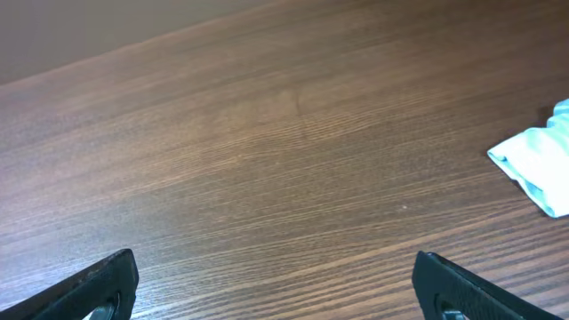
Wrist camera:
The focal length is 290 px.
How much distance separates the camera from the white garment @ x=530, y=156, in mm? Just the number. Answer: 219
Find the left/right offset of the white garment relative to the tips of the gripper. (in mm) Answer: 190 right
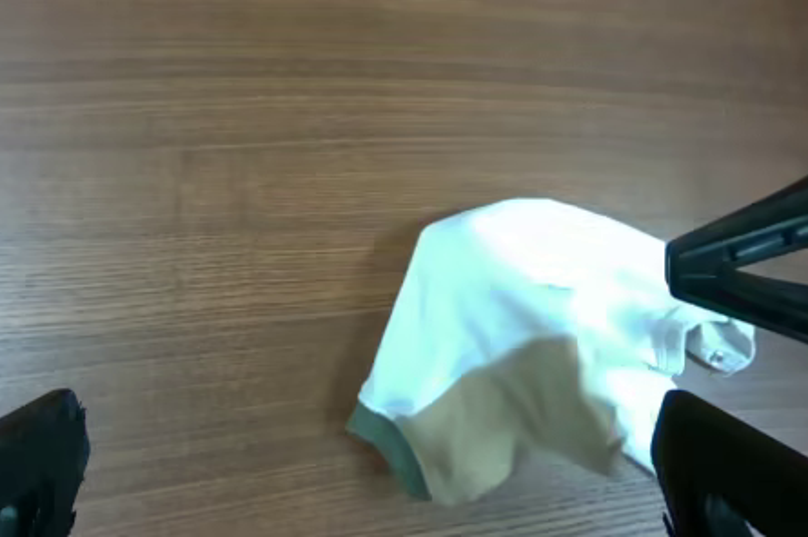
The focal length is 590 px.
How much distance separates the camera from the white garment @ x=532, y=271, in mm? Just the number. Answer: 368
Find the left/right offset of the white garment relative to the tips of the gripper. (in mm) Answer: 99 right
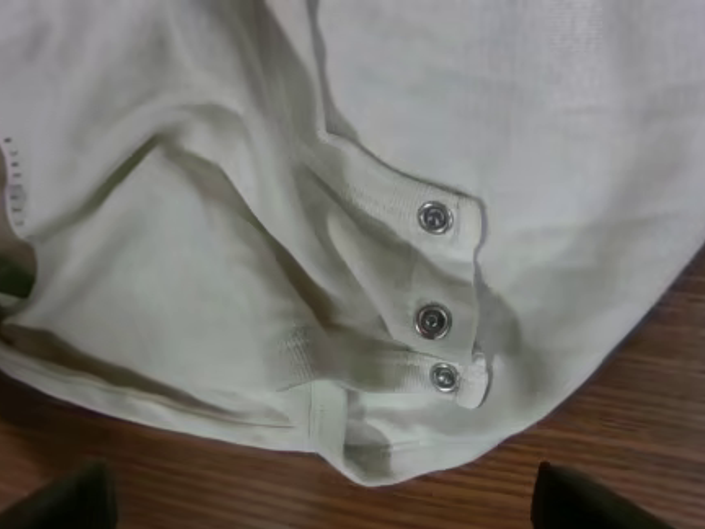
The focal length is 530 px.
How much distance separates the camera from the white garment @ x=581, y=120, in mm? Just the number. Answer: 122
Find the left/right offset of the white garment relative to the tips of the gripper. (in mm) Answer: 57 right
